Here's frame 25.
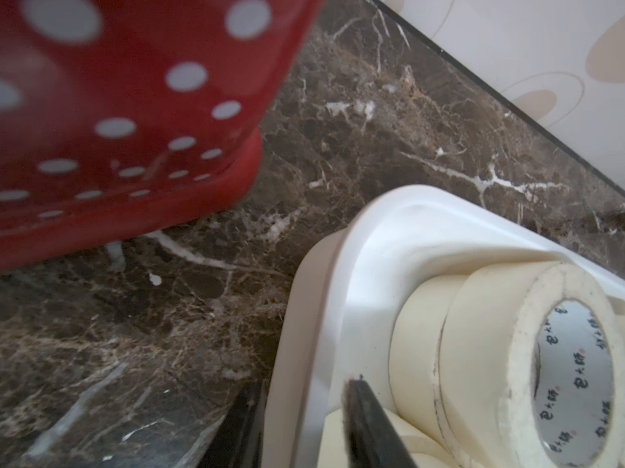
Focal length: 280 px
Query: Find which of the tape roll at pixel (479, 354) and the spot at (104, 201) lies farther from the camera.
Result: The tape roll at pixel (479, 354).
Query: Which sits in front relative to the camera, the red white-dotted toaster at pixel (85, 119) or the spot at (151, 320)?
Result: The red white-dotted toaster at pixel (85, 119).
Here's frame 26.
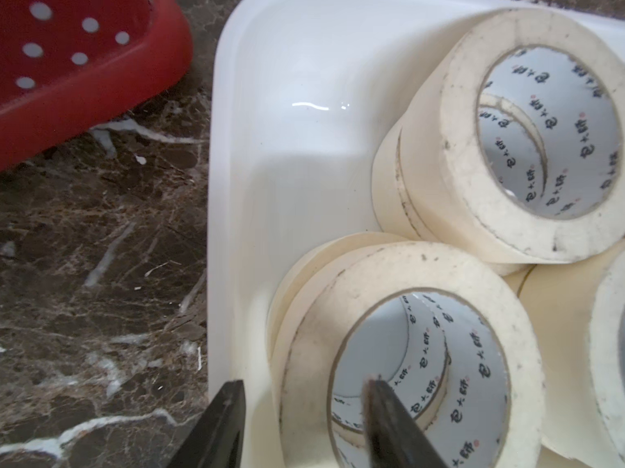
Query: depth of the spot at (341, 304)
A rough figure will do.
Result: 4 inches.
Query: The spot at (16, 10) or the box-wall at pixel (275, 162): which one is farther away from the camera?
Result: The box-wall at pixel (275, 162).
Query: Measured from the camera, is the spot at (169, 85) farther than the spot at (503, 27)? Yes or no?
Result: Yes.
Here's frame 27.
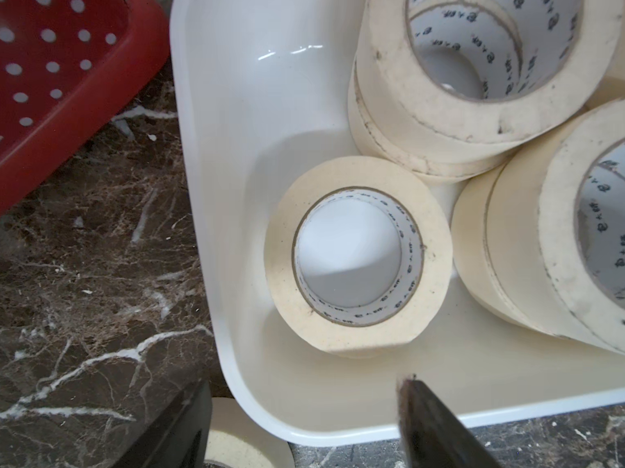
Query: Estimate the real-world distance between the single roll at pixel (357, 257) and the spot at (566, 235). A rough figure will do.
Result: 5 inches.
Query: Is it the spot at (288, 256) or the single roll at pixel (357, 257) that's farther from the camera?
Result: The single roll at pixel (357, 257).
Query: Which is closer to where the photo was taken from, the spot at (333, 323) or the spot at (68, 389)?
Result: The spot at (333, 323).
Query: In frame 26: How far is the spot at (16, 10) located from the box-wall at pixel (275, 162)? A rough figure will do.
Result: 5 inches.
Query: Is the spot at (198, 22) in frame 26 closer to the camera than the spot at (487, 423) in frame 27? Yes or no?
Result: No.
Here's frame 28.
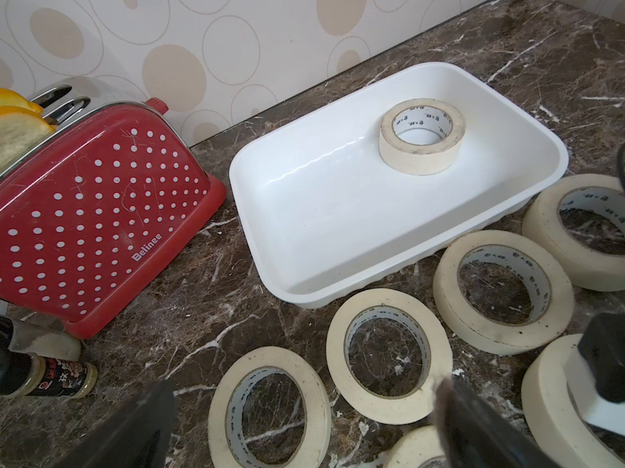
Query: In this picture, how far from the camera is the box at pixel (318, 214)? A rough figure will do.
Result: 16 inches.
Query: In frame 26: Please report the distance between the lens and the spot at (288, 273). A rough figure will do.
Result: 6 inches.
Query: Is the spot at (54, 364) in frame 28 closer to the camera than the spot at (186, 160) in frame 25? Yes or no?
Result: No.
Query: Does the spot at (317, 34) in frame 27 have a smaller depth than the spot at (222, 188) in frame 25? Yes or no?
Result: No.
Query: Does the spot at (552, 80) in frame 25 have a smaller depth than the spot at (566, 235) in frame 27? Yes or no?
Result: No.
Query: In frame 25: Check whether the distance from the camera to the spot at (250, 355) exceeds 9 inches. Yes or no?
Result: No.
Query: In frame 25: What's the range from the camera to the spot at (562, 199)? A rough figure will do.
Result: 13 inches.
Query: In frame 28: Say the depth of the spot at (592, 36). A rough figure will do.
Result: 19 inches.
